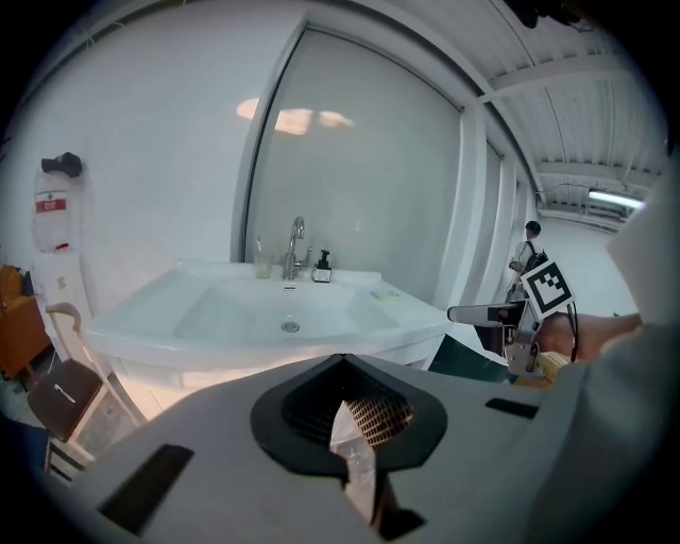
If you measured straight from the surface at (343, 319) to the surface at (248, 383) with a ruler, what would you get?
0.623 m.
Tell me the distance from the camera to the surface at (420, 251).
1.158 m.
Along the viewing direction, how far away is the surface at (306, 228)?
0.832 m.
What's the depth of the surface at (260, 159) in this frame?
0.659 m.
Can you tell how far the surface at (343, 319) is from the camera?
0.667 m.
Please identify which of the surface at (417, 341) and the surface at (430, 185) is nearest the camera.
The surface at (417, 341).
Please tell me the depth of the surface at (248, 383) as seen from the camera.
0.065 m.
Please give distance of the surface at (420, 251) from the surface at (260, 159).
1.199 m.
